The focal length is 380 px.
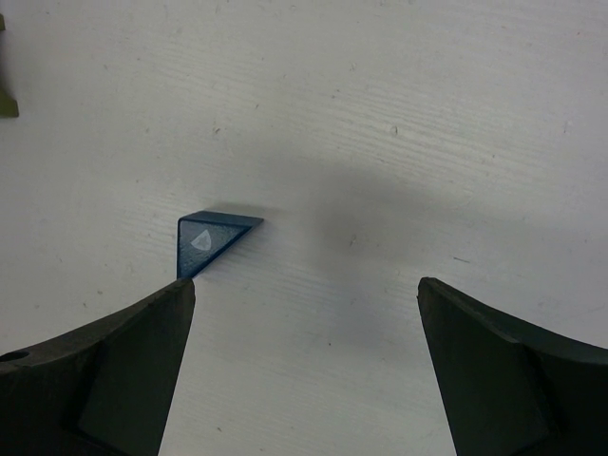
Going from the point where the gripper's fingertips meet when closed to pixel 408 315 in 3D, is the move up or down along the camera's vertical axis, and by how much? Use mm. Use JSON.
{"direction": "down", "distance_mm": 30}

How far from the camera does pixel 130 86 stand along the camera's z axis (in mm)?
216

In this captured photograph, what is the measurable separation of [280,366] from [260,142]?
138 millimetres

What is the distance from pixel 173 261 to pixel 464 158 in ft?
0.592

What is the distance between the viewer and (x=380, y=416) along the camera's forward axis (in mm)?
234

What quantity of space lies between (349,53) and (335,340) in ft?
0.536

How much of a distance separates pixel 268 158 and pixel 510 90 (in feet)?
0.433

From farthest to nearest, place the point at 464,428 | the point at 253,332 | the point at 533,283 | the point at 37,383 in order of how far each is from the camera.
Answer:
the point at 253,332, the point at 533,283, the point at 464,428, the point at 37,383

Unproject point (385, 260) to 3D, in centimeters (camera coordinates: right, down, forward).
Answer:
(4.2, 1.5, 21.4)

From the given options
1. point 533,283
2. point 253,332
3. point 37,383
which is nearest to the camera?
point 37,383

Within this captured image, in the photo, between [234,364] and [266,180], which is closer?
[266,180]

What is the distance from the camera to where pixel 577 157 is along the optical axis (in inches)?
7.51

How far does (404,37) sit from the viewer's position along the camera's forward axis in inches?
7.52

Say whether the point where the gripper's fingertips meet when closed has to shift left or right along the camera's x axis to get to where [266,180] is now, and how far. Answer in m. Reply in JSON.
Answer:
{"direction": "left", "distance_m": 0.025}

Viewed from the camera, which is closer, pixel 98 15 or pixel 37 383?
pixel 37 383

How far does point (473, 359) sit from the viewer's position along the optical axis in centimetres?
10.1

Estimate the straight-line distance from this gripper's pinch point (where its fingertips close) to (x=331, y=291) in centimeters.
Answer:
7.6

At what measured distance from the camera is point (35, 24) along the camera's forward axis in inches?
8.58

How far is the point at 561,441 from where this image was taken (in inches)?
2.72

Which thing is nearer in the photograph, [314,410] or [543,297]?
[543,297]

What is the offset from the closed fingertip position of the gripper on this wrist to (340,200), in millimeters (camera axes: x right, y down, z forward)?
(18, -37, 62)

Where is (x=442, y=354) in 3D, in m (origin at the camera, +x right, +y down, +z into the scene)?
(0.043, 0.040, 0.124)

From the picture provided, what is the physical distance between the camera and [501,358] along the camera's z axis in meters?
0.086

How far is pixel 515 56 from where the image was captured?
0.609 ft

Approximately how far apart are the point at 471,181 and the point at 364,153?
60 millimetres

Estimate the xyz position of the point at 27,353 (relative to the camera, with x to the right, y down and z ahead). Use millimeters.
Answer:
(-60, 25, 77)

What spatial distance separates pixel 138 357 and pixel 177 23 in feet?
0.610
